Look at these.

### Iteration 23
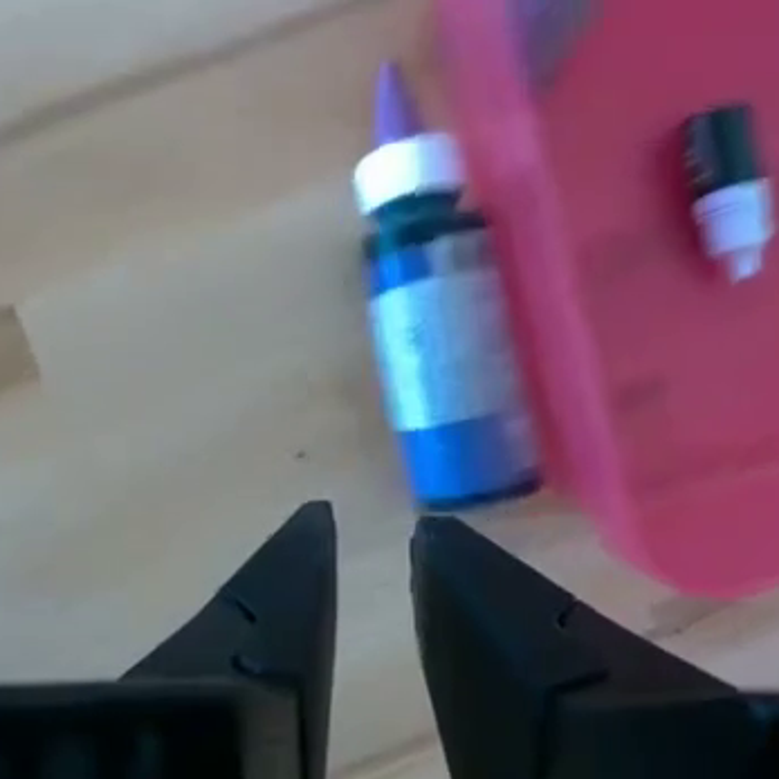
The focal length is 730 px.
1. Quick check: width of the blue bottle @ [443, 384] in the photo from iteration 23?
36 millimetres

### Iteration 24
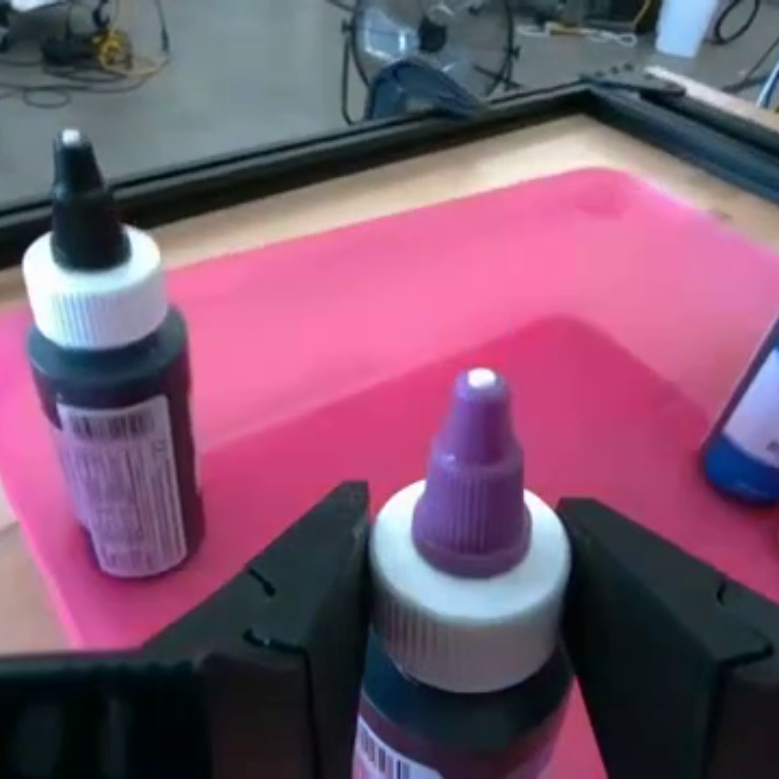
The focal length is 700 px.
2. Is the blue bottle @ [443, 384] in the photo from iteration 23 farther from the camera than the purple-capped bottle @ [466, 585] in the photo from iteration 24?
Yes
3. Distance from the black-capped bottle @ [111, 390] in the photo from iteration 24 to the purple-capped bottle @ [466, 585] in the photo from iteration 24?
98 millimetres
